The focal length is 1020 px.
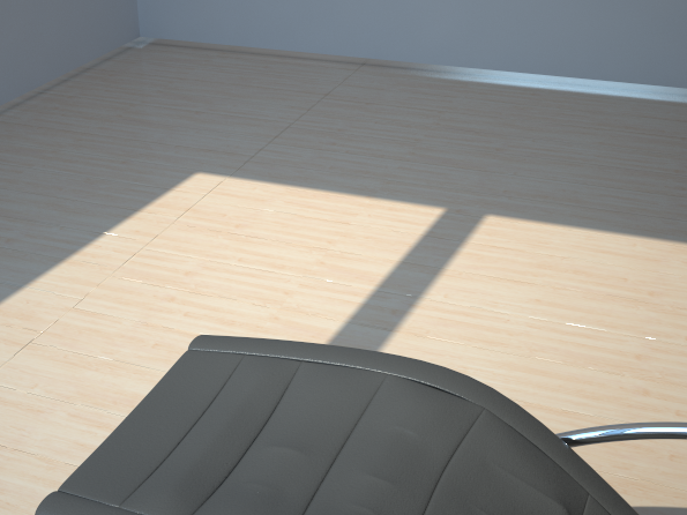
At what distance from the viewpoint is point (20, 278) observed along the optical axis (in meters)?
3.89

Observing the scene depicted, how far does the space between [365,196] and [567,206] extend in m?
0.88

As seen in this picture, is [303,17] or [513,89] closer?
[513,89]

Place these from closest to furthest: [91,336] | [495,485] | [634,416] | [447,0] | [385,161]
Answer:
[495,485], [634,416], [91,336], [385,161], [447,0]

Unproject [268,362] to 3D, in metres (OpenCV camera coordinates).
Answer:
(-0.15, 0.21, 2.11)

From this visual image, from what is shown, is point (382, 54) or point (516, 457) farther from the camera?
point (382, 54)

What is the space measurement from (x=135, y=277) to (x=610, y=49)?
3.23 meters

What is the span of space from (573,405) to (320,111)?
2.83 meters

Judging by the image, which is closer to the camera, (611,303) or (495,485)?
(495,485)

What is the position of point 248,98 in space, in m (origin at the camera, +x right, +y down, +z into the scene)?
(-0.54, -0.90, 5.78)

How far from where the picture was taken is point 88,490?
5.84 ft

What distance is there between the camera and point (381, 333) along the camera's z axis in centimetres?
354

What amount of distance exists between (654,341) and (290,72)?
3358mm

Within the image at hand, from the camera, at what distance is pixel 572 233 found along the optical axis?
4.22 meters

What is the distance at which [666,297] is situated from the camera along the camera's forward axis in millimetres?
3755

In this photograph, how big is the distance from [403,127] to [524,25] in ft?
3.73

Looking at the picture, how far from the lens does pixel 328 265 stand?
13.1ft

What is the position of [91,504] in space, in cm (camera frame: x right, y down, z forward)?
(-42, 41, 174)

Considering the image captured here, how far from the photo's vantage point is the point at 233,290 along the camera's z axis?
150 inches

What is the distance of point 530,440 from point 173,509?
2.35 ft

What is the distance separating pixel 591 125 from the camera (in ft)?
17.5

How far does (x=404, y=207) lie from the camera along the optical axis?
14.6 ft

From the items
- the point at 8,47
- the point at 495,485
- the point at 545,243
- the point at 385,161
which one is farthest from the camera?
the point at 8,47
